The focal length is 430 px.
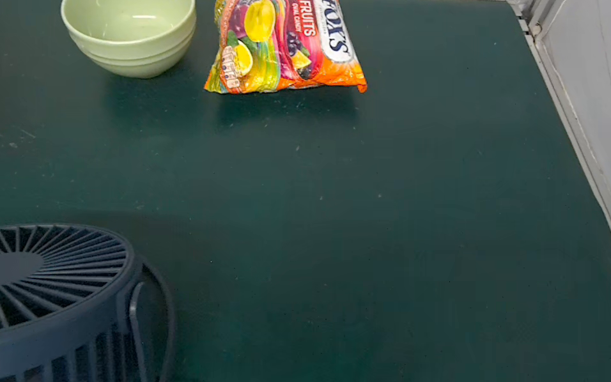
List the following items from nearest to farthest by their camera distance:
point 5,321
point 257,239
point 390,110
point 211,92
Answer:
point 5,321 → point 257,239 → point 211,92 → point 390,110

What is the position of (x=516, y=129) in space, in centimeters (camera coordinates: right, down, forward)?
(21.7, -5.9, 44.6)

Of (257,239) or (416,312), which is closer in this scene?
(416,312)

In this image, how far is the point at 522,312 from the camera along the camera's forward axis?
1.109 feet

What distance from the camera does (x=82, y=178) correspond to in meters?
0.369

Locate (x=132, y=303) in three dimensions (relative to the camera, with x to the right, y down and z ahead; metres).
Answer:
(-0.090, 0.055, 0.225)

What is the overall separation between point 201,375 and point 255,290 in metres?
0.067

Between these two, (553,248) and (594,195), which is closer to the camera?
(553,248)

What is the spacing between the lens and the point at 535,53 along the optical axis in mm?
539

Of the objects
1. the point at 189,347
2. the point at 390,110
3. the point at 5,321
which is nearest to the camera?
the point at 5,321

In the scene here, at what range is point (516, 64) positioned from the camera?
1.663 feet

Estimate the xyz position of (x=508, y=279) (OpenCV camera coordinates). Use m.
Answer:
(0.165, 0.067, 0.352)

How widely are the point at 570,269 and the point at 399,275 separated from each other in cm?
14.8

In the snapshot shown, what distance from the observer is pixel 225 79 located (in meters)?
0.410

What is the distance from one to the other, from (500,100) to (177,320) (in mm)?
386

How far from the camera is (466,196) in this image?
0.395 meters

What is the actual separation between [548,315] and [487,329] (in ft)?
0.173

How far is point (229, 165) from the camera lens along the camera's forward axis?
39.0 cm

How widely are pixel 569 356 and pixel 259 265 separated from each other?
239 millimetres

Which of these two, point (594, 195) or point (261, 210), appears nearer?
point (261, 210)

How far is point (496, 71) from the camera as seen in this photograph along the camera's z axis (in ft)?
1.624

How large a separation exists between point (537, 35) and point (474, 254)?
37.1 cm

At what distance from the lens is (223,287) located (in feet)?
1.070
